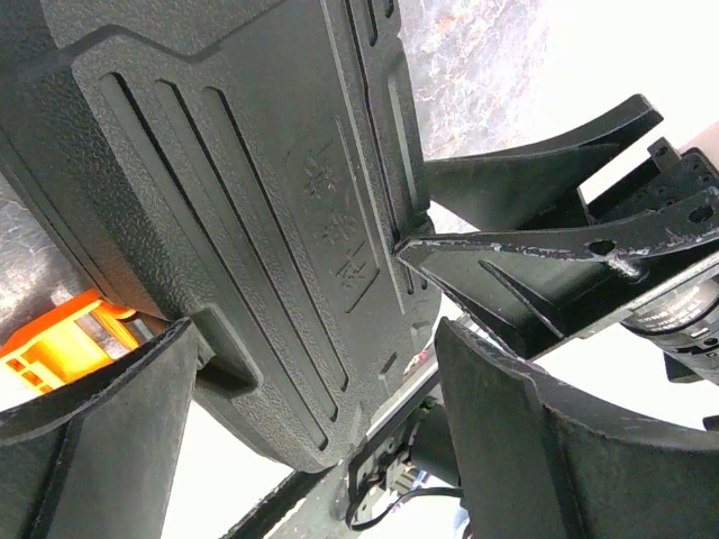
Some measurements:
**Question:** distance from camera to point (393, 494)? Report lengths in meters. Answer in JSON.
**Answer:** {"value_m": 0.47}

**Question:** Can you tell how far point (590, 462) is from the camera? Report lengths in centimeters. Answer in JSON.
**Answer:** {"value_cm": 7}

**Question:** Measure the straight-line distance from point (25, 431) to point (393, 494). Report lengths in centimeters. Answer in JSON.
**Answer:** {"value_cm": 45}

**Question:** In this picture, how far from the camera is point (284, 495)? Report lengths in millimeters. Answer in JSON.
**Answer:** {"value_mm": 332}

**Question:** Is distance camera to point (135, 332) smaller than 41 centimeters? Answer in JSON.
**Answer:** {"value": true}

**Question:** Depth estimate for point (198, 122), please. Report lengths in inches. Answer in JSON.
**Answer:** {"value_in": 5}

